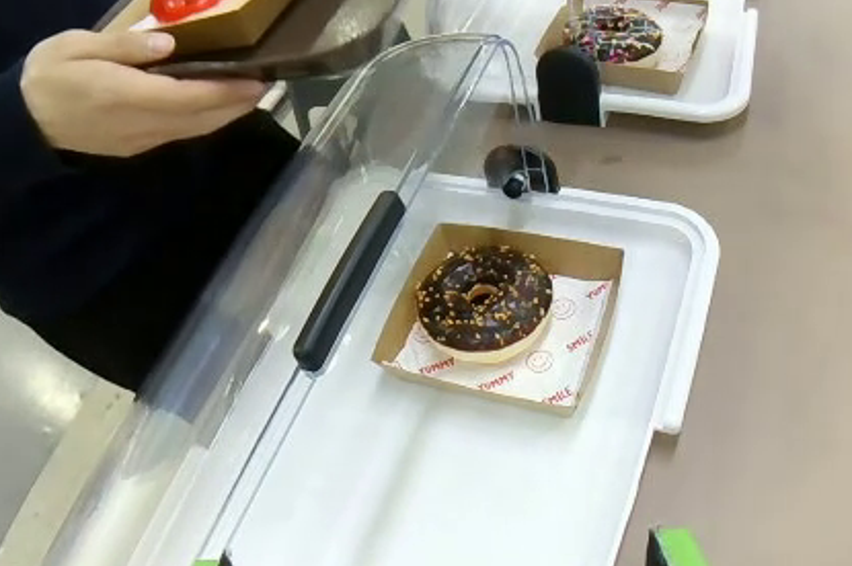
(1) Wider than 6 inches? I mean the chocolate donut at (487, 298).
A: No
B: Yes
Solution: A: No
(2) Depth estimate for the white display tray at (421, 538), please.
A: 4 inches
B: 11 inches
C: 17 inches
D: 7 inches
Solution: C: 17 inches
